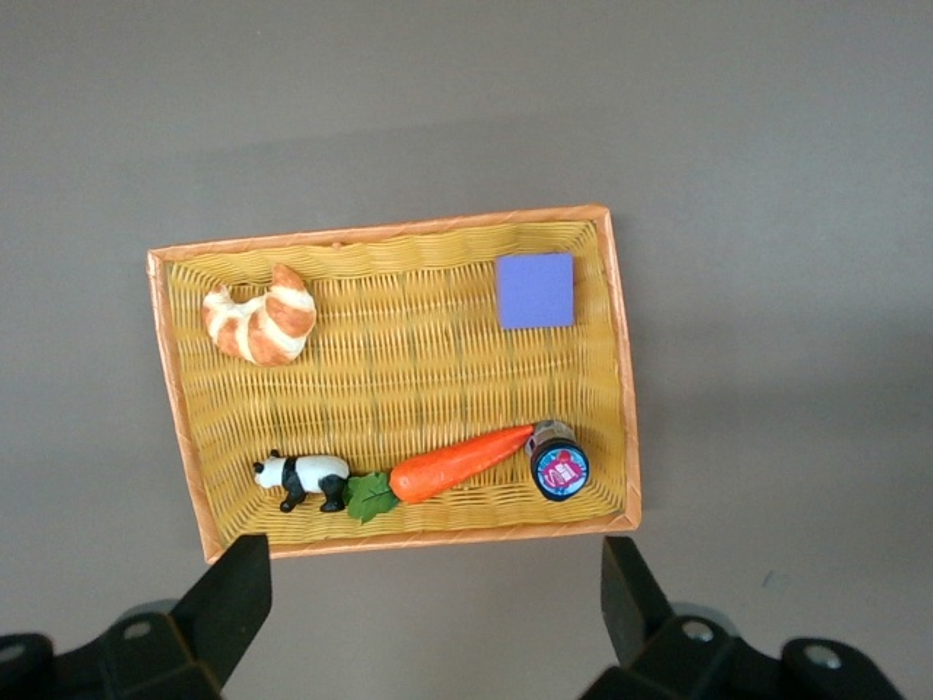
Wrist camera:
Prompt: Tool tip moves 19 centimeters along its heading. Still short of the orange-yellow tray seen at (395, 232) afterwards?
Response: yes

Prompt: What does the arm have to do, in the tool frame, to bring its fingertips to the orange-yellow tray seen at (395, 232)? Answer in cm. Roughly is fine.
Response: left 5 centimeters, up 14 centimeters and forward 32 centimeters

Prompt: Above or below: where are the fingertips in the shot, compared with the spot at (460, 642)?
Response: above

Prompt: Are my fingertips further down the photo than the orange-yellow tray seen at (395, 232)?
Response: yes

